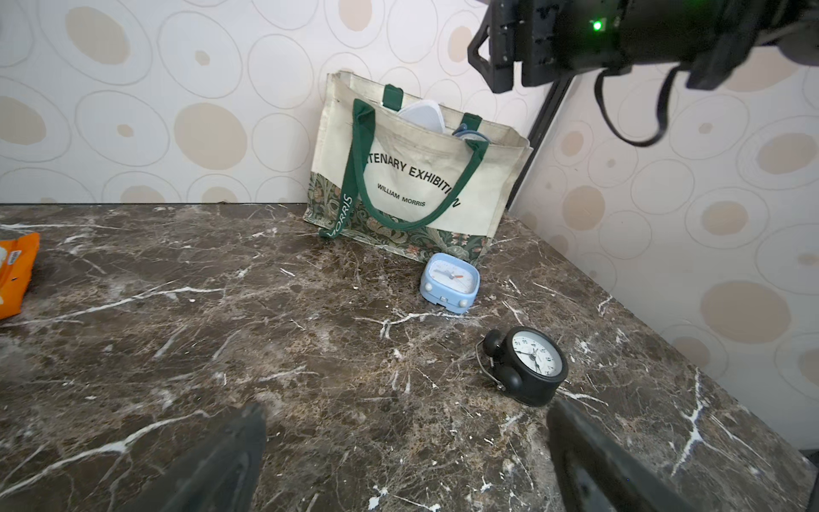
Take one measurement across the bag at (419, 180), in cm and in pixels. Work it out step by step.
Physical size ≈ 31.8 cm
Opposite edges: (315, 147), (504, 207)
Apparent size = sqrt((504 - 315)^2 + (207 - 147)^2) = 198 px
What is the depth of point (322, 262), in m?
0.465
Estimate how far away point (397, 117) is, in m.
0.372
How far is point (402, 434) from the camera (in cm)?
29.8
